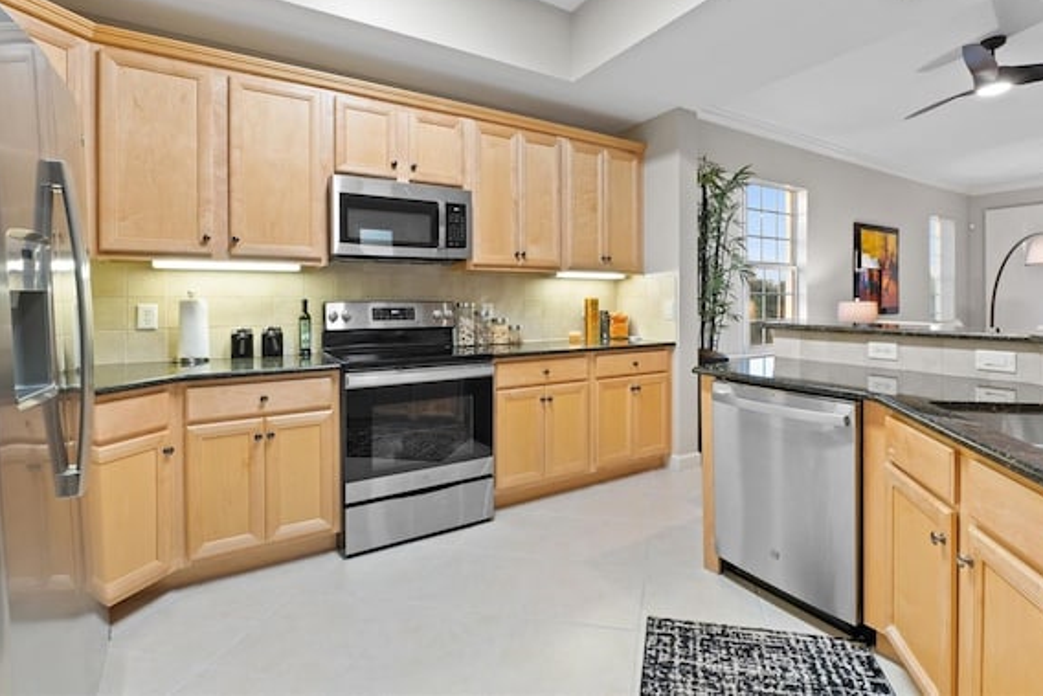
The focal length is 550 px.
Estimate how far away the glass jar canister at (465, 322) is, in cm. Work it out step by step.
Edge pixels: (465, 301), (465, 349)
True size ≈ 31.0 cm
Size in the image = 349 − 301 = 48 px
Distance from the camera = focal length × true size ÷ size in the image = 550 × 31.0 ÷ 48 = 355.2 cm
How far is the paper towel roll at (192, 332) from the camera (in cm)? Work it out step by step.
Edge pixels: (193, 291), (193, 365)
True size ≈ 35.5 cm
Size in the image = 365 − 291 = 74 px
Distance from the camera = focal length × true size ÷ size in the image = 550 × 35.5 ÷ 74 = 263.9 cm
